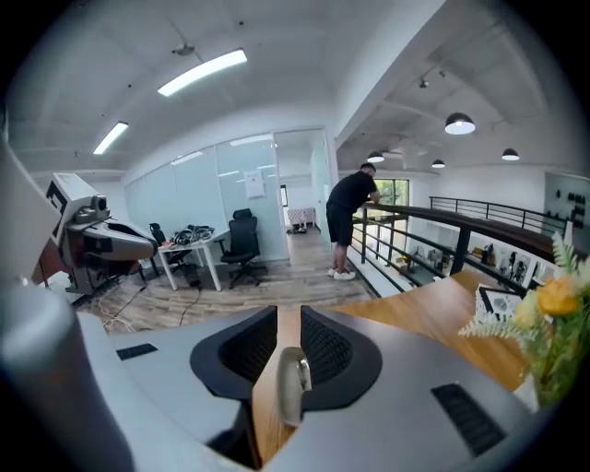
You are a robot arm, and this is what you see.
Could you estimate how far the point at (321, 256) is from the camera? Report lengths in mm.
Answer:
2620 millimetres
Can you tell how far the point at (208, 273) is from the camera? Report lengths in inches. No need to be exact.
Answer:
92 inches
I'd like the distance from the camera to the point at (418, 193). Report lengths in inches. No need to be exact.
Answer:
201 inches
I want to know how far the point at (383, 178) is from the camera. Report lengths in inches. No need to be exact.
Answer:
200 inches
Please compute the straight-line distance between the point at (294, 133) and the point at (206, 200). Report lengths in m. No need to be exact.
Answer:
2.05 metres
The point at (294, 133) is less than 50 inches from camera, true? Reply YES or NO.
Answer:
NO
